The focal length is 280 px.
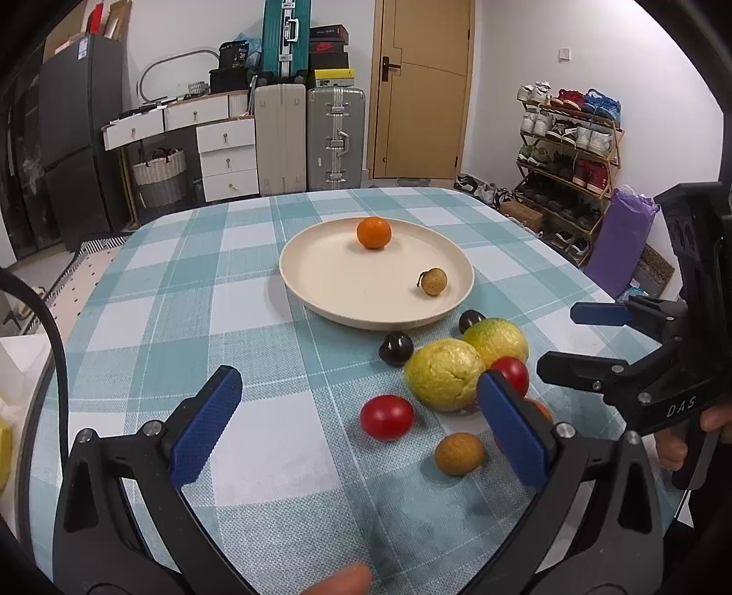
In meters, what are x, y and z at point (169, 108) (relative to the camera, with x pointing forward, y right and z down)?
(1.057, -1.045, -0.988)

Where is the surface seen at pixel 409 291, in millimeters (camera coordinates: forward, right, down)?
(279, 51, 4)

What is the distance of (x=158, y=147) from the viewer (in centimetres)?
146.0

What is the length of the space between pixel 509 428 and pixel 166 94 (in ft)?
7.431

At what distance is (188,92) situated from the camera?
1265mm

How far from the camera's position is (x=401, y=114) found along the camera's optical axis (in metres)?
2.092

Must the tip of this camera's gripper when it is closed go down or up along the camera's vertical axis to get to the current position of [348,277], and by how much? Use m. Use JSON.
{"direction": "up", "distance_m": 0.044}

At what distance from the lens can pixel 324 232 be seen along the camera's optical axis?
0.339 m

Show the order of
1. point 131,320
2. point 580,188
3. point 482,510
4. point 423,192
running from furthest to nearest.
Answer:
point 580,188 > point 423,192 > point 131,320 > point 482,510

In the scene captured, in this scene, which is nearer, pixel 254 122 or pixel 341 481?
pixel 341 481

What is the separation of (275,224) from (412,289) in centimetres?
23.2

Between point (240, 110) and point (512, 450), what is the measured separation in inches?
69.92

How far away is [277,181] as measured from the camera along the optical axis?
5.251ft

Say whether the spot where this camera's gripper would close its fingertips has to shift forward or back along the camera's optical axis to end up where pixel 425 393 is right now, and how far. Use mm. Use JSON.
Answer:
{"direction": "forward", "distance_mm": 28}

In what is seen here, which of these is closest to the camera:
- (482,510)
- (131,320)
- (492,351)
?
(482,510)

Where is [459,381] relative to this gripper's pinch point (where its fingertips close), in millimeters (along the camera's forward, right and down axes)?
(19, 59, 20)

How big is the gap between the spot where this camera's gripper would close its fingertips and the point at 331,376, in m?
0.076

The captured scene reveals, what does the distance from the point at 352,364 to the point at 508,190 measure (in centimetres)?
243.5

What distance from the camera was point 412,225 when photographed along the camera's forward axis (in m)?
0.344

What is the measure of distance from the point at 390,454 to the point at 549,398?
13.5 centimetres

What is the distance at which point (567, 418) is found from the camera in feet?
0.508

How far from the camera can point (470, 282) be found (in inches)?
10.25

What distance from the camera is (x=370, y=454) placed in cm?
15.0

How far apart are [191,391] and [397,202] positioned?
45.0 centimetres

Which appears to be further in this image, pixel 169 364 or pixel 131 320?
pixel 131 320

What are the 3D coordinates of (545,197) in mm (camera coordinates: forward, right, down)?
(1468, 1220, -582)

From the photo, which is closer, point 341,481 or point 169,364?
point 341,481
